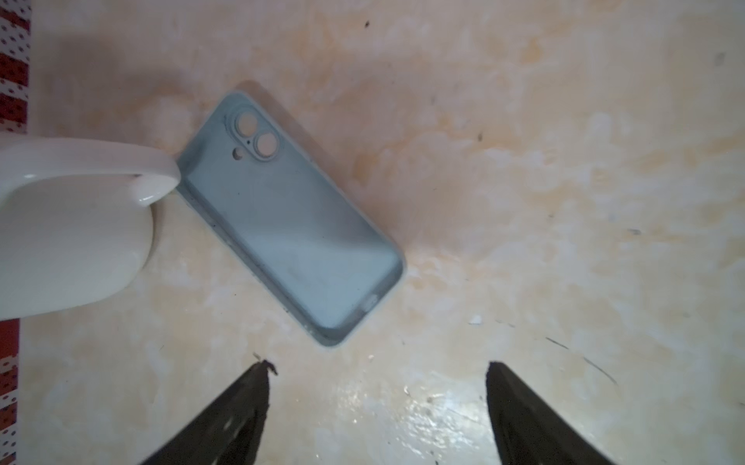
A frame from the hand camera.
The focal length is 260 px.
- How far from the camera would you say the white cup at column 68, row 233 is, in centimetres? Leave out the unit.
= 12.9
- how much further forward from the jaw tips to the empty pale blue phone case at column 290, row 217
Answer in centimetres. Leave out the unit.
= 9.0
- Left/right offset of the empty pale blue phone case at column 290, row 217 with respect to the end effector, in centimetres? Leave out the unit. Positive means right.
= -5.4
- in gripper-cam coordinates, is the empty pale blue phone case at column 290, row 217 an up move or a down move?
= up
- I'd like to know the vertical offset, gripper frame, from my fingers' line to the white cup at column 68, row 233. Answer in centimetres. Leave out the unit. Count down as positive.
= -2.9
